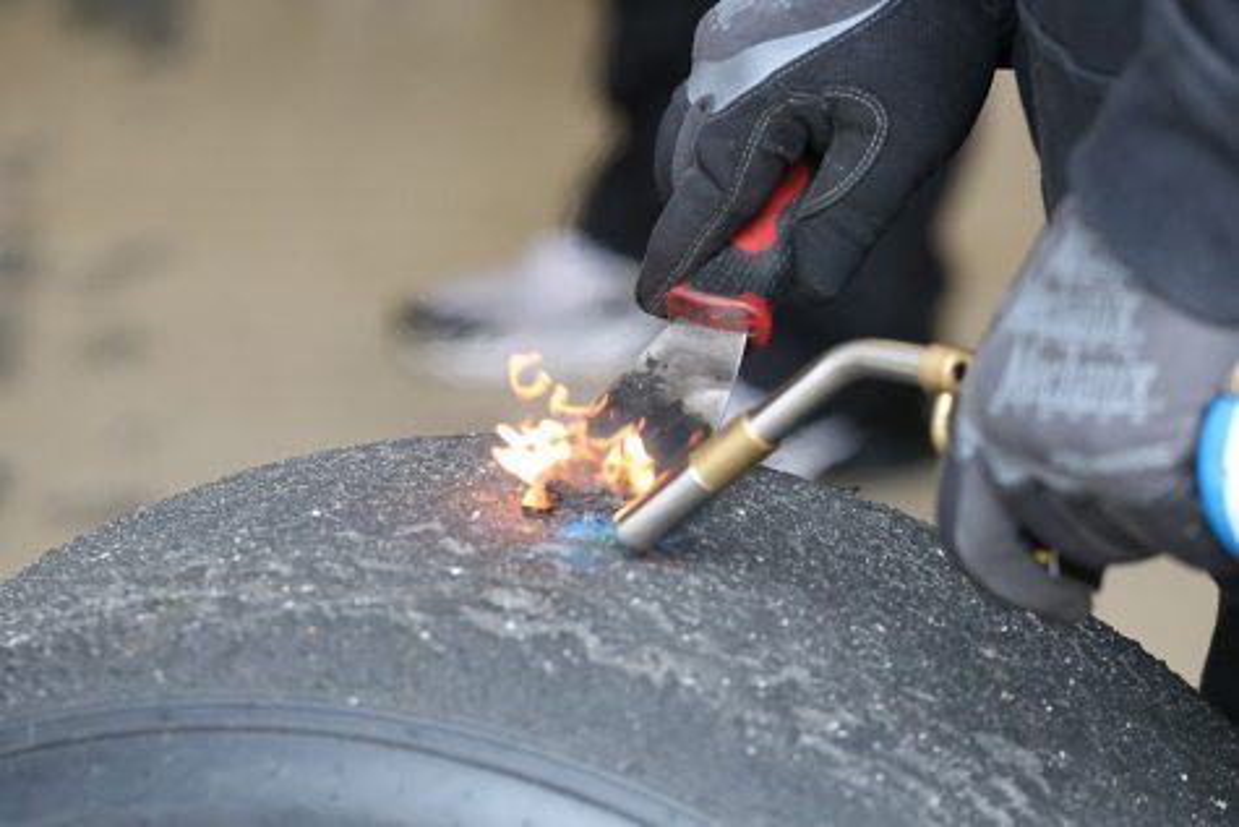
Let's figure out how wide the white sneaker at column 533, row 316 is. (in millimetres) Around 95 mm across.
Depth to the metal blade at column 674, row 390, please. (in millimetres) Estimated at 1448 mm.
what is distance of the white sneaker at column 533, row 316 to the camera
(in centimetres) About 267.7 cm.
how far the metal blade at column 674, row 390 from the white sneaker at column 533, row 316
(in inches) approx 48.6 in
